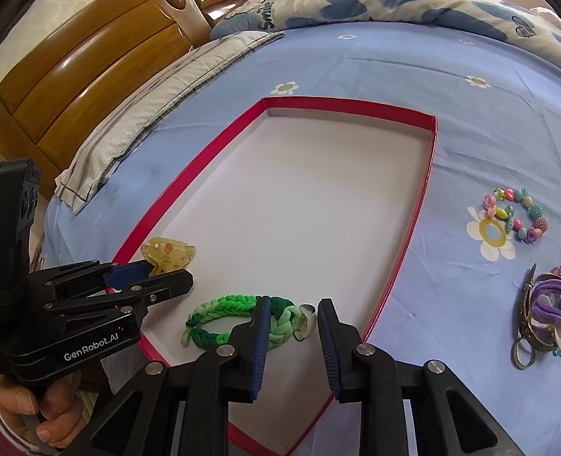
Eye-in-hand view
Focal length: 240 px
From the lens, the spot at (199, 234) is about 8 inches away.
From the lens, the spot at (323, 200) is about 7 inches away.
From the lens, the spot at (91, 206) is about 14 inches away.
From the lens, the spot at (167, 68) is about 25 inches away.
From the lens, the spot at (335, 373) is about 3 inches away.
